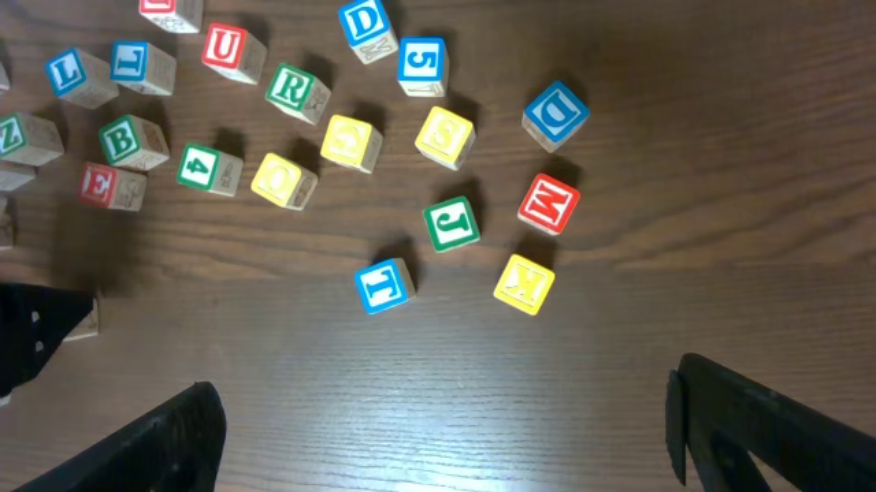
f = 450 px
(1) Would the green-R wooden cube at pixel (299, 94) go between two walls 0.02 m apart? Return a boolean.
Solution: False
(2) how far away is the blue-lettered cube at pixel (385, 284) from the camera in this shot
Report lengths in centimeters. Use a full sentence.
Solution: Looking through the camera, the blue-lettered cube at pixel (385, 284) is about 29.6 cm away.
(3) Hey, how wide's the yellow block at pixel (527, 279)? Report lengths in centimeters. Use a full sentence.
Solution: The estimated width of the yellow block at pixel (527, 279) is 3.1 cm.
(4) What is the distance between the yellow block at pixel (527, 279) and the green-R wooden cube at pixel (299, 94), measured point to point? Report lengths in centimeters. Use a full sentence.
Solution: The estimated distance from the green-R wooden cube at pixel (299, 94) to the yellow block at pixel (527, 279) is 20.0 cm.
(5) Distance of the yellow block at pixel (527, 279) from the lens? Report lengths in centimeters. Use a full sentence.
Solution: The yellow block at pixel (527, 279) sits 28.2 cm from the camera.
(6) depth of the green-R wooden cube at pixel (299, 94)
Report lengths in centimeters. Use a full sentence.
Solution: Along the camera's viewing axis, the green-R wooden cube at pixel (299, 94) is 30.8 cm out.
